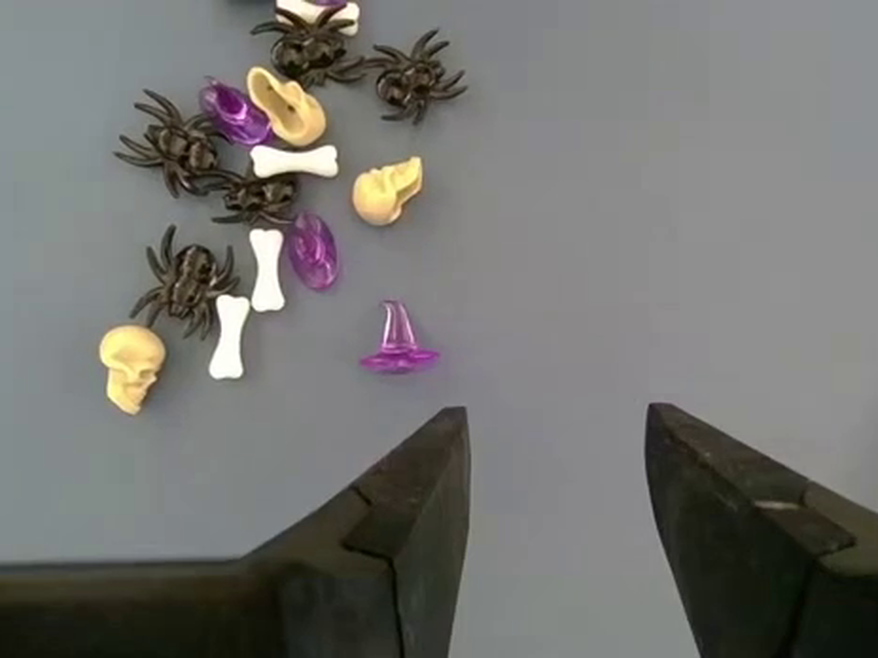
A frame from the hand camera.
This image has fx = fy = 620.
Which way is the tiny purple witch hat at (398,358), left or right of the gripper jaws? Left
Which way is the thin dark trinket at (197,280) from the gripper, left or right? Left
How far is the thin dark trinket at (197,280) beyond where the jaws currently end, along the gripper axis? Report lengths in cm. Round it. 8 centimetres
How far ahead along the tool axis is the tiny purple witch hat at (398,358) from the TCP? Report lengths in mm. 78 millimetres
